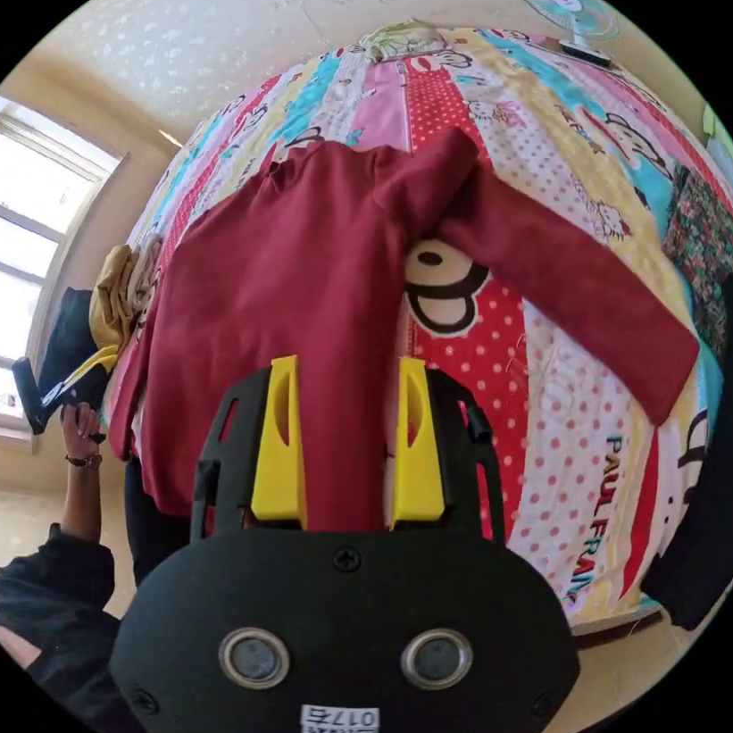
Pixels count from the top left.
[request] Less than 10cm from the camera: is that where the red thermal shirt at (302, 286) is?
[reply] Nope
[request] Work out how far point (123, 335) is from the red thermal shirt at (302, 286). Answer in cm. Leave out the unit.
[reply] 58.8
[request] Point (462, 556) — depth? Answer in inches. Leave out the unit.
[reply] 1.8
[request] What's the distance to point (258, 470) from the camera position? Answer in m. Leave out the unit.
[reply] 0.067
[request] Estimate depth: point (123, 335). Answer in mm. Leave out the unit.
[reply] 451
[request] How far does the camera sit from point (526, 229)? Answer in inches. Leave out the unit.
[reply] 7.5
